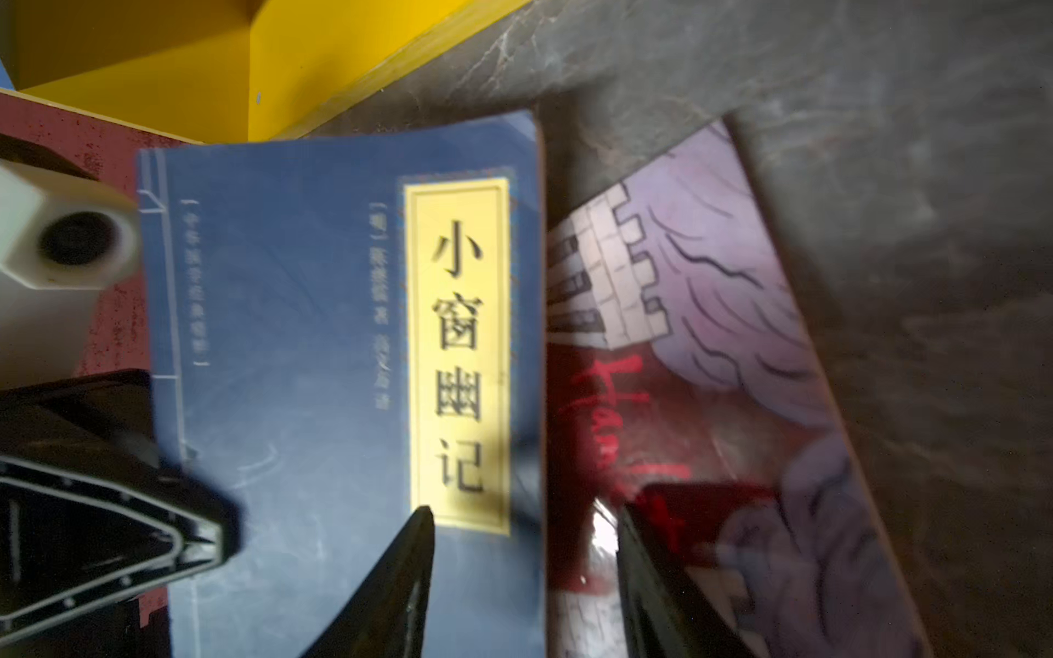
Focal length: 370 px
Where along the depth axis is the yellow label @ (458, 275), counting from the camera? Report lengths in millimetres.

Close to 102 millimetres.

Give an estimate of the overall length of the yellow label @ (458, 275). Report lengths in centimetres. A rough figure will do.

Best guess, 9 centimetres.

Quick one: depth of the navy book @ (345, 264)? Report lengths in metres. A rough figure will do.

The depth is 0.11 metres.

